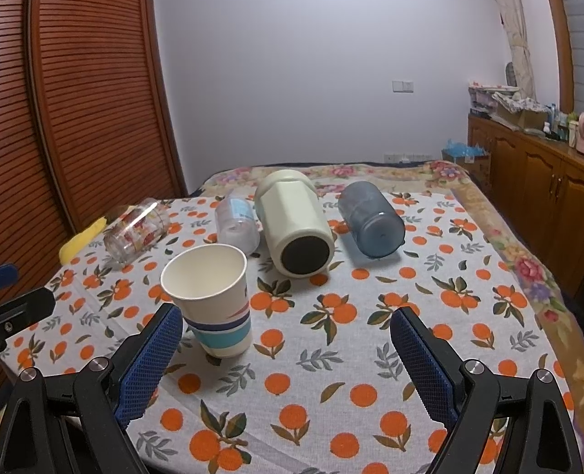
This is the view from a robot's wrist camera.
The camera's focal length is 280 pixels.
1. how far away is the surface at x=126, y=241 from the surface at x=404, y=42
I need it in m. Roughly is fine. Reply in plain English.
2.3 m
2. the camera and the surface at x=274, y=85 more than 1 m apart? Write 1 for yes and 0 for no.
1
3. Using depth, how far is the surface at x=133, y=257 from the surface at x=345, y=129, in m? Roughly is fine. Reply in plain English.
~2.0 m
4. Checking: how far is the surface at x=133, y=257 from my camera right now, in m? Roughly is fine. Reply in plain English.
Around 0.4 m.
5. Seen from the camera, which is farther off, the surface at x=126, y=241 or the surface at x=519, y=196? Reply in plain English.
That would be the surface at x=519, y=196.
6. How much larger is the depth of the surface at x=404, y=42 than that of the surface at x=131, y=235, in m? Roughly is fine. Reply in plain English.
About 1.3 m further away.
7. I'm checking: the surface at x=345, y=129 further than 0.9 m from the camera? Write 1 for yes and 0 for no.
1
